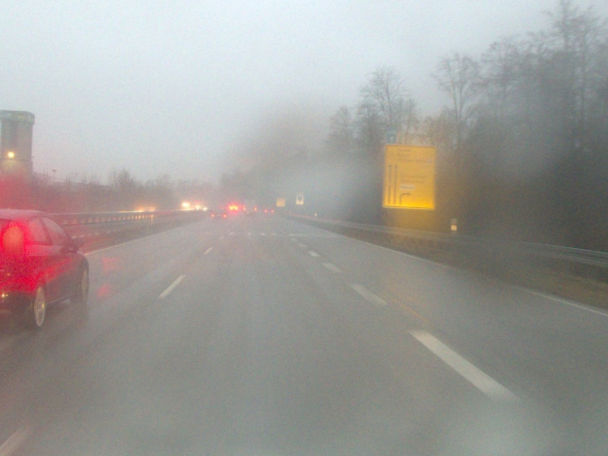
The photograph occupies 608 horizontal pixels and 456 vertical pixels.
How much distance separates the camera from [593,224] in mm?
29276

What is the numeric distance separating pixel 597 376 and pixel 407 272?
1406 inches

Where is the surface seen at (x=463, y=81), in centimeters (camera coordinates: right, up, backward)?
(902, 790, -4185)

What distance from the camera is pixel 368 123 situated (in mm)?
42674

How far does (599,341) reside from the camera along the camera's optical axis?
9095mm

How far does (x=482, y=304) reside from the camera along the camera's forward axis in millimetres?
42086

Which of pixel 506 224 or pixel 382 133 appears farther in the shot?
pixel 382 133

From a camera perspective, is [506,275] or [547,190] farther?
[547,190]

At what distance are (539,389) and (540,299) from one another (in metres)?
7.31

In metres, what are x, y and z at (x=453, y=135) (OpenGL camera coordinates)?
(8.55, 5.06, -42.39)

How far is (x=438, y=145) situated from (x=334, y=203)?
675 centimetres

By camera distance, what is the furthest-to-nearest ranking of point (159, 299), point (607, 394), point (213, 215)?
point (213, 215) > point (159, 299) > point (607, 394)

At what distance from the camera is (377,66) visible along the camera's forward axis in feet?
138

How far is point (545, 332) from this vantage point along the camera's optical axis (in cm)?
967

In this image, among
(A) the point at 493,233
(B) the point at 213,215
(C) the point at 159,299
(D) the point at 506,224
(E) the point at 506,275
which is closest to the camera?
(C) the point at 159,299

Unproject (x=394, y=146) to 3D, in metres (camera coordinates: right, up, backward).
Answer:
(5.21, 4.53, -42.71)

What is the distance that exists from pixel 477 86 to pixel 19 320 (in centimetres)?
3775

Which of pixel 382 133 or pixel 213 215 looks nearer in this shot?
pixel 382 133

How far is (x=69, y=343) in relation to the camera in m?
7.98

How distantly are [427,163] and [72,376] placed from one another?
123 ft

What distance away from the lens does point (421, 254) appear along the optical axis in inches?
1685

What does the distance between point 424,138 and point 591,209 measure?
415 inches

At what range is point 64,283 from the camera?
10019 millimetres
